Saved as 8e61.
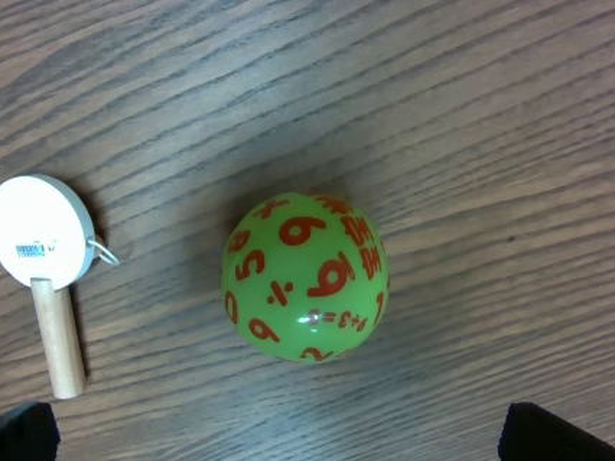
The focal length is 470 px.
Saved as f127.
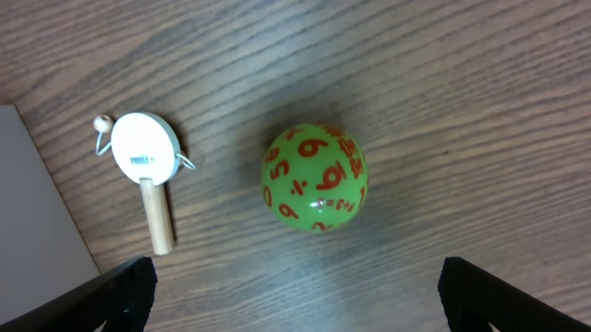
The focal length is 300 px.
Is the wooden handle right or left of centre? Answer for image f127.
Left

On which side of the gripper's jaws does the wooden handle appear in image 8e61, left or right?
Left

